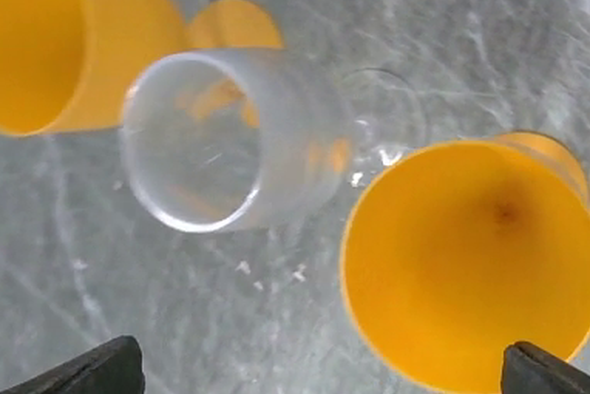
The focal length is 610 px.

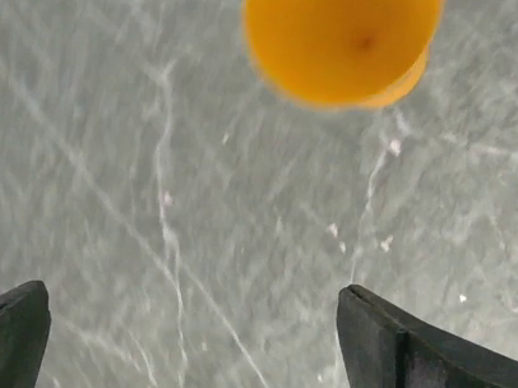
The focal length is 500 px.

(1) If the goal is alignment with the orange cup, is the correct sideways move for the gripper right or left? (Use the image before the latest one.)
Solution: left
